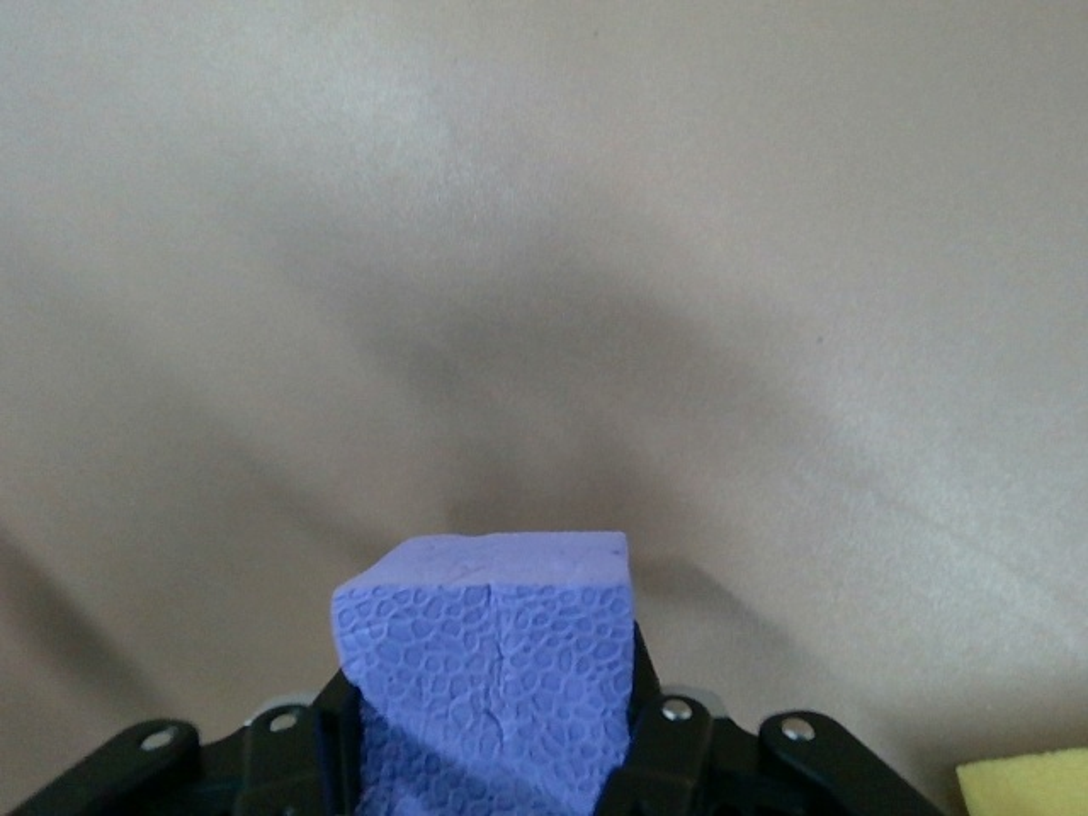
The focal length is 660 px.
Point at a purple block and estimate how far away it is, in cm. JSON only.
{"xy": [485, 646], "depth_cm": 11.9}
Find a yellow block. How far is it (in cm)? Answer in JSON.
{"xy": [1044, 782], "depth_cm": 17.1}
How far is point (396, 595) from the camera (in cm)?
12.0
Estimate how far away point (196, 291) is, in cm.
24.5
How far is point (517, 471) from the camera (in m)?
0.22
